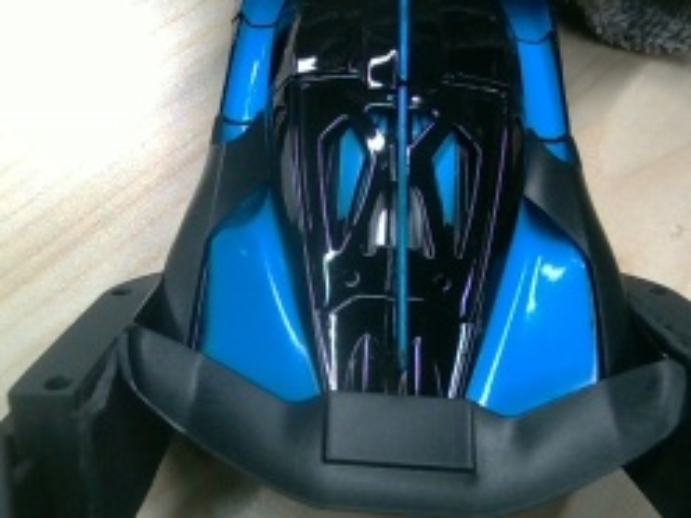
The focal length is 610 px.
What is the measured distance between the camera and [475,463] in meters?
0.06

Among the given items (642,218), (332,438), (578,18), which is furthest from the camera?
(578,18)

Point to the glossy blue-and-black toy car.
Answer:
[402,190]

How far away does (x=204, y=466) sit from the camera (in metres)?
0.10

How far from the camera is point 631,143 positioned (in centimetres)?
13.9

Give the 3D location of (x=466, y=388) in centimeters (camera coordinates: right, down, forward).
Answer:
(1.4, 1.5, 7.2)

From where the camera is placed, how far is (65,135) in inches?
5.28

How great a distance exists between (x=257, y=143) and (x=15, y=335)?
0.198ft

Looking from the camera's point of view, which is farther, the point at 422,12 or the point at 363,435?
the point at 422,12

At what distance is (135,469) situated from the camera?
2.75 inches

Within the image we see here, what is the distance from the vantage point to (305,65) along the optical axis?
91mm

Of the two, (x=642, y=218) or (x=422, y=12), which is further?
(x=642, y=218)

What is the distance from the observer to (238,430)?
6.3 cm

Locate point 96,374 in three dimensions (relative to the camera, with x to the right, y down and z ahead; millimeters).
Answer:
(-27, 12, 63)

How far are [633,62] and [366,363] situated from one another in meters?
0.12

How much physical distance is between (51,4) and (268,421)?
14.4 cm

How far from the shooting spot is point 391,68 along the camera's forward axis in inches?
3.50
